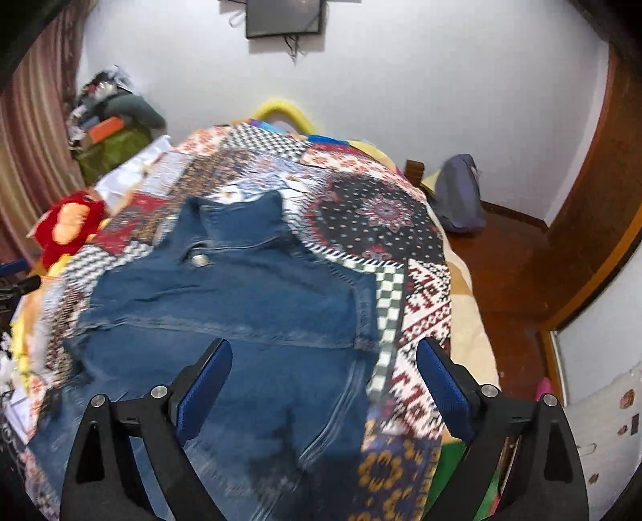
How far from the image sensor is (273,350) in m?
0.244

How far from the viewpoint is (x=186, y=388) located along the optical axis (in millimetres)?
70

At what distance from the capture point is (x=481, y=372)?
0.784 ft

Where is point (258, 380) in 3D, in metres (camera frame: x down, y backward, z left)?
(0.111, -0.221, 0.065)

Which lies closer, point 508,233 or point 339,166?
point 339,166

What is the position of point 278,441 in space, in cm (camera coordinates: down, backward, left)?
(16.1, -18.7, 4.3)

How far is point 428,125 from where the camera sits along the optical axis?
1170 millimetres

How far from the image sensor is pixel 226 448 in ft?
0.589

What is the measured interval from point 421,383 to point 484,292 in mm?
1066

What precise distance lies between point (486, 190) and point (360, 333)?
5.639 ft

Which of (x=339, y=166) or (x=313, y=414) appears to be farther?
(x=339, y=166)

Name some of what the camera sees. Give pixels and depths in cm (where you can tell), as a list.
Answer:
- brown wooden door [602,192]
- grey-blue bag [460,196]: 120.9 cm
- dark wall-mounted screen [283,15]

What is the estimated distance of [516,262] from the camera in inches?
47.12

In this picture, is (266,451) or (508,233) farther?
(508,233)

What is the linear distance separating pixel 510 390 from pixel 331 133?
1.620 meters

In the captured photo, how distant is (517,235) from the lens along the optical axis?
1.380 meters

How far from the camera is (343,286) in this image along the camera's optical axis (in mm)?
314

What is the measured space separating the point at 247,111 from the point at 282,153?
3.234 ft
